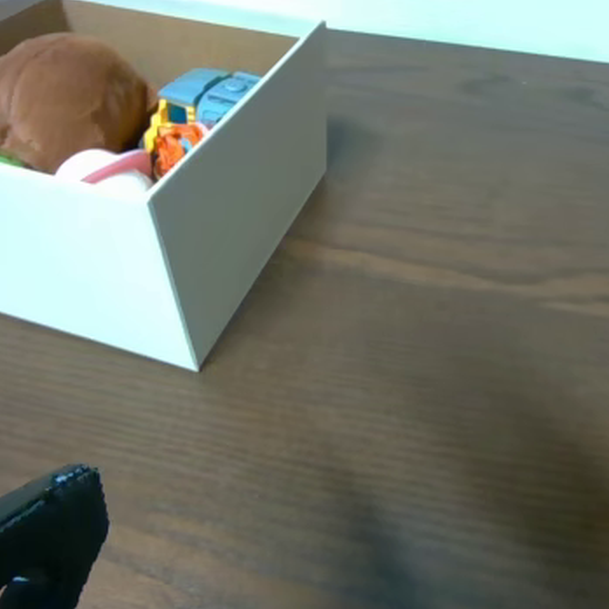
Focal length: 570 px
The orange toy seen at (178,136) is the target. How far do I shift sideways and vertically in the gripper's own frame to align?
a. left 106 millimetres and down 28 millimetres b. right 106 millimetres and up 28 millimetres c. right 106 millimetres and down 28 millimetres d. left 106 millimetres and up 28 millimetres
d

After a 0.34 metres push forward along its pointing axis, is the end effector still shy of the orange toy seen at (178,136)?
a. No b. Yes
a

